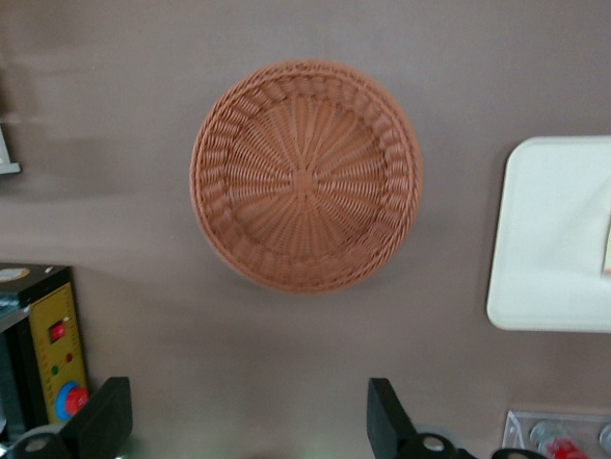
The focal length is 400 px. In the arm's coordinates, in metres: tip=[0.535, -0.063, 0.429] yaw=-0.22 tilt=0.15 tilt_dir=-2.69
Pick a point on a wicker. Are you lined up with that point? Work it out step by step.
Wicker: pixel (306, 179)
Going straight down, the gripper lands at: (307, 215)
Error right in the image ≈ -0.002 m
Error up in the image ≈ 0.050 m
Image right, in the arm's axes = (cos(yaw), sin(yaw)) = (cos(-0.22), sin(-0.22)) = (0.976, -0.218)
Image up, in the arm's axes = (-sin(yaw), cos(yaw)) = (0.218, 0.976)
Move = error right × image right + error up × image up = -0.002 × (0.976, -0.218) + 0.050 × (0.218, 0.976) = (0.009, 0.049) m
Goal = tip + move = (0.535, -0.063) + (0.009, 0.049) = (0.544, -0.014) m
Length of the move = √(0.009² + 0.049²) = 0.050 m
Lined up (within 0.02 m)? 0.050 ≥ 0.02, so no
